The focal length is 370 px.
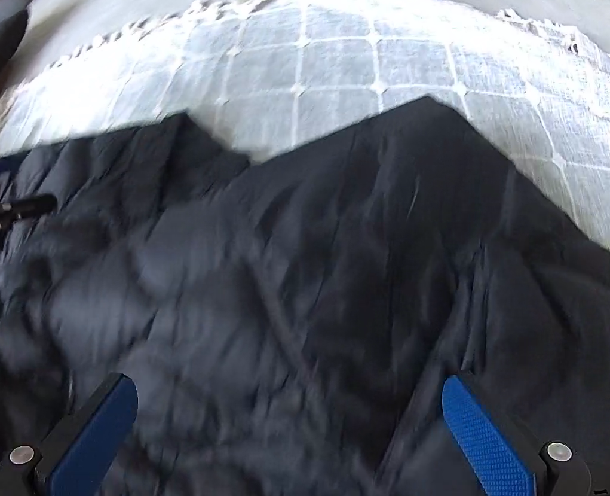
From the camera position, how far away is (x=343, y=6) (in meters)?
0.335

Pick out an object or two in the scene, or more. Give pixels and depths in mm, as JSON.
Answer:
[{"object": "large dark navy quilted garment", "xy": [290, 267], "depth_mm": 209}, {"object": "white checked blanket", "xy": [349, 46], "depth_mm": 323}]

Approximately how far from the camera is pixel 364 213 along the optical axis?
215 millimetres

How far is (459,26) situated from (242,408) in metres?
0.373

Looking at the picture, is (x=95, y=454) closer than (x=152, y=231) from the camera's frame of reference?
Yes

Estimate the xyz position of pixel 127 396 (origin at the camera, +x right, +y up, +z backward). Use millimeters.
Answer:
(-53, -44, -95)

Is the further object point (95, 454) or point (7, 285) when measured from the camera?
point (7, 285)

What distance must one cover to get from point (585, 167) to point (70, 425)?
0.357 metres

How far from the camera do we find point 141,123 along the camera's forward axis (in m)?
0.338

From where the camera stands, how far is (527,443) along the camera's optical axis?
6.6 cm

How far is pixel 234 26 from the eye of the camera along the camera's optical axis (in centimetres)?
36.8

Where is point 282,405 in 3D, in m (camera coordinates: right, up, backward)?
(-0.011, -0.084, -0.184)

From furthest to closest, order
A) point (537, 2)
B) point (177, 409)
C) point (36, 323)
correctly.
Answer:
point (537, 2) → point (36, 323) → point (177, 409)

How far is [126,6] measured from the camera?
0.467 meters

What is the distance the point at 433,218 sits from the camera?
20.8cm

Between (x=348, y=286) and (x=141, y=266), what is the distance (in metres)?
0.141

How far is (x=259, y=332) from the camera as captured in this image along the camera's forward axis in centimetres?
20.0

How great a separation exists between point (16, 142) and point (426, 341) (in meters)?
0.559
